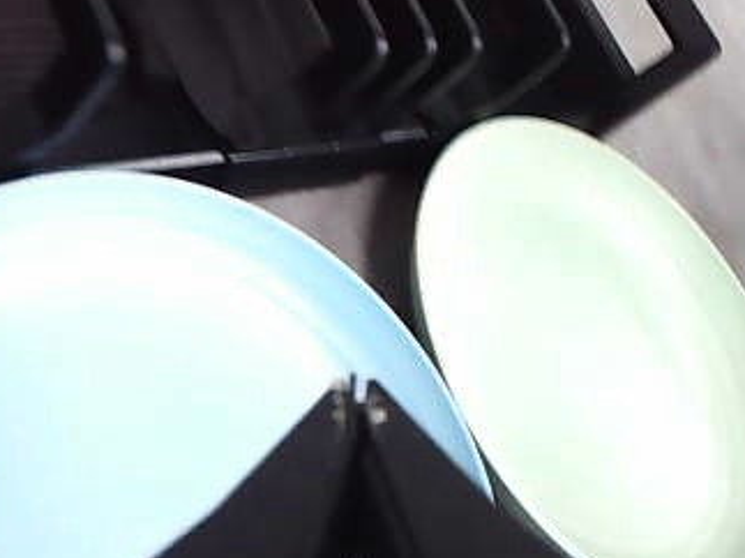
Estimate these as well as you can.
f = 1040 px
The along-axis distance from the fingertips to the blue plate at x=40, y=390 works out to 132 mm.
Laterally, the blue plate lies away from the gripper tips by 85 mm to the left.
